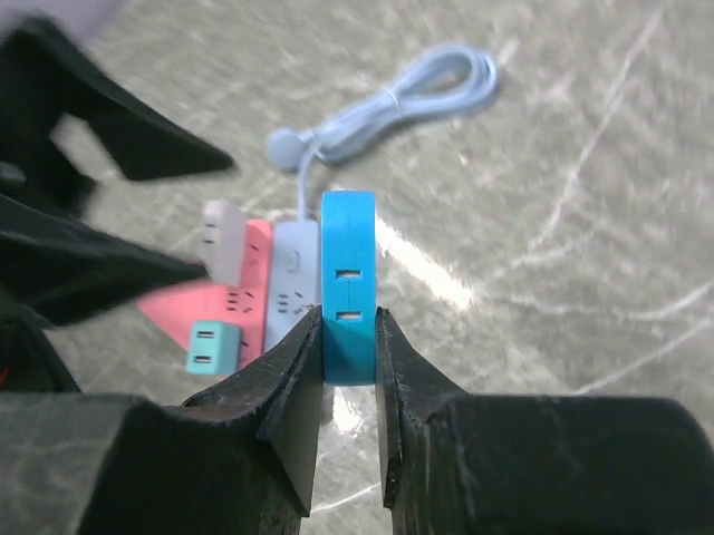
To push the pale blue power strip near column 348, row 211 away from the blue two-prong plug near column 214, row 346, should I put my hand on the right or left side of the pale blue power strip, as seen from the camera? Left
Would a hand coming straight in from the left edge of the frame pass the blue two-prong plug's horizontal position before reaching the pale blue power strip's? Yes
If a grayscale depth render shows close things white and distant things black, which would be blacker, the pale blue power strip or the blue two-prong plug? The blue two-prong plug
